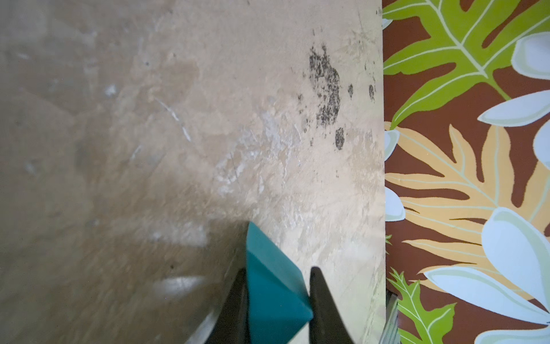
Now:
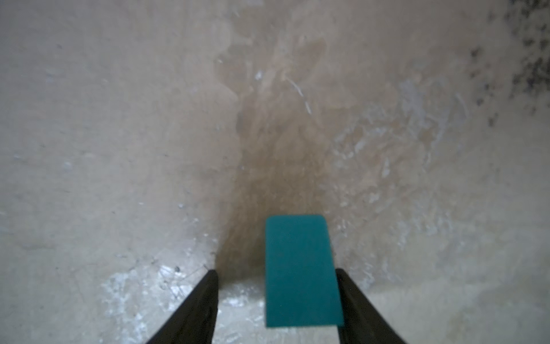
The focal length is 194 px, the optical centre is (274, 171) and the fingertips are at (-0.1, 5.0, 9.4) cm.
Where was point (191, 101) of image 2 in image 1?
out of view
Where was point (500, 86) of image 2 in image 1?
[312, 120]
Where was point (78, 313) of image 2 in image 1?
out of view
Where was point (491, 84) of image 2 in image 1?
[308, 119]
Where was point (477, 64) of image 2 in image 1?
[301, 105]
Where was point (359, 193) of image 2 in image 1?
[244, 212]
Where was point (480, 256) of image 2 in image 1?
[316, 232]
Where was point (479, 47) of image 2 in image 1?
[301, 94]
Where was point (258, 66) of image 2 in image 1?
[109, 77]
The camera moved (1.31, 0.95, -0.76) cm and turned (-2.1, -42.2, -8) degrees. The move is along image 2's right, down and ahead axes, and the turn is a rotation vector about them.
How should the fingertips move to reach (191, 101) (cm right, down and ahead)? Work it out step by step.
Same point in image 1: out of view, so can't triangulate
Estimated depth ≈ 8.6 cm
Right of the camera ≈ -3.7 cm
Down from the camera ≈ -2.9 cm
From the fingertips = (right, down, depth) - fingertips = (-3.7, -2.9, 8.6) - (-0.1, 5.0, 9.4) = (-3.6, -7.9, -0.8) cm
Between the fingers? no
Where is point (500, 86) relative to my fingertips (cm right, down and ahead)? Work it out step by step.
Same point in image 1: (312, 120)
Lens distortion: small
With the camera's turn undone = (312, 120) rotated by (2.1, 42.2, 8) degrees = (553, 99)
Parallax in x = 553 - 500 = 53 px
Pixels from centre = 553 - 274 = 279 px
Depth = (focal length × move right - pixels from centre × move ahead) / parallax = (194 × 1.31 - 279 × (-0.76)) / 53 = (254.14 - (-212.04)) / 53 = 466.18 / 53 = 8.8 cm
Right of the camera ≈ 10.3 cm
Down from the camera ≈ -3.6 cm
From the fingertips = (right, down, depth) - fingertips = (10.3, -3.6, 8.8) - (-0.1, 5.0, 9.4) = (10.4, -8.6, -0.6) cm
Between the fingers? no
